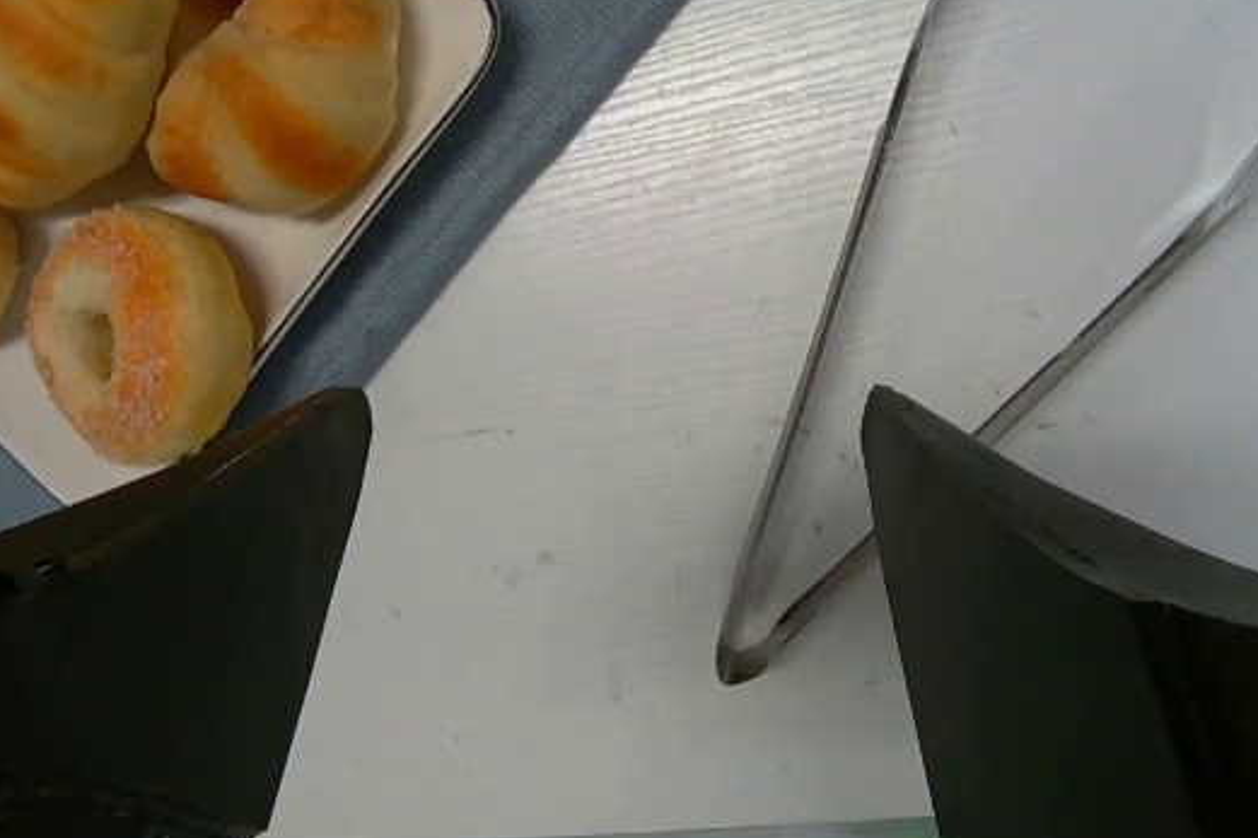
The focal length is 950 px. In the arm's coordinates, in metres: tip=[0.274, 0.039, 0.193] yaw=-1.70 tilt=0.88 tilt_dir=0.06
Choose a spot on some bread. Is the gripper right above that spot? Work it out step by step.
Bread: at (134, 332)
Spot straight below the gripper: (750, 345)
Offset right in the image ≈ -0.195 m
Offset up in the image ≈ 0.003 m
Image right, in the arm's axes = (cos(yaw), sin(yaw)) = (cos(-1.70), sin(-1.70)) = (-0.129, -0.992)
Image up, in the arm's axes = (-sin(yaw), cos(yaw)) = (0.992, -0.129)
Move = offset right × image right + offset up × image up = -0.195 × (-0.129, -0.992) + 0.003 × (0.992, -0.129) = (0.028, 0.193) m
Target = tip + move = (0.274, 0.039) + (0.028, 0.193) = (0.302, 0.232) m
Length of the move = √(0.028² + 0.193²) = 0.195 m
Lined up (within 0.02 m)? 0.195 ≥ 0.02, so no
